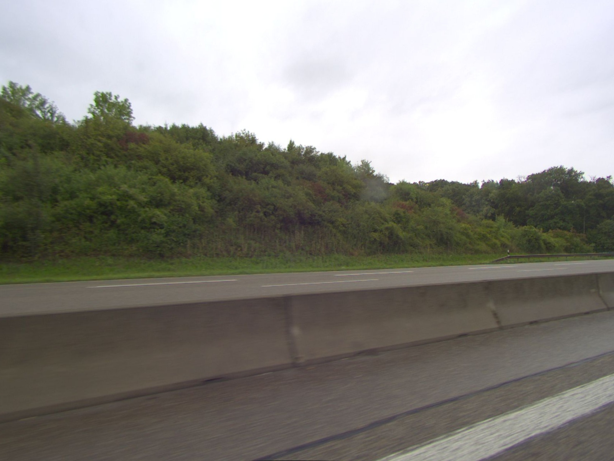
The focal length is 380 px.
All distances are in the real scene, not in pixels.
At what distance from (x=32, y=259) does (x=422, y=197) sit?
42019 mm

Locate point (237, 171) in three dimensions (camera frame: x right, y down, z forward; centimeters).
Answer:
(-703, -575, 3792)

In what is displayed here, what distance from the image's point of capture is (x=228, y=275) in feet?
62.7

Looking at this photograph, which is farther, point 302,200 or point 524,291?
point 302,200

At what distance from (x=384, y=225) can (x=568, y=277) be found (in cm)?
2798

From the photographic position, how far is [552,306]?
24.8ft

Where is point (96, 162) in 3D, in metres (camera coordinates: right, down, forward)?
(-16.06, -4.99, 28.43)

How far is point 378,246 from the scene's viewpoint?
3553 cm

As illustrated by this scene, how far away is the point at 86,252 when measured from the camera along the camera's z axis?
22.3 metres

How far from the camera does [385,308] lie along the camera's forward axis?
540cm

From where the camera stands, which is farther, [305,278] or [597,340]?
[305,278]

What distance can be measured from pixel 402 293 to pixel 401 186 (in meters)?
45.3

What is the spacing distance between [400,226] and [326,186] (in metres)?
8.55

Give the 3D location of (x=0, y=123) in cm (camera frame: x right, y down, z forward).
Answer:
(-2495, -835, 3011)

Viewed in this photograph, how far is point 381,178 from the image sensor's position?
165ft

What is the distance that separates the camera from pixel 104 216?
77.5 feet

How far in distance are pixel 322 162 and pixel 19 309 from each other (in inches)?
1579

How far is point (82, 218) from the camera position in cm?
2346

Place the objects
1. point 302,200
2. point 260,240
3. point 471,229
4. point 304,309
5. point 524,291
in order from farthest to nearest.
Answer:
point 471,229
point 302,200
point 260,240
point 524,291
point 304,309

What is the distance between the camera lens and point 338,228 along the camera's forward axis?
113 feet

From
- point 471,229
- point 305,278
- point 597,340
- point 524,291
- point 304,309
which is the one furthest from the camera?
point 471,229

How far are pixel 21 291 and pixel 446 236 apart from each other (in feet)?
121

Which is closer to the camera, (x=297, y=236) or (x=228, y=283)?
(x=228, y=283)
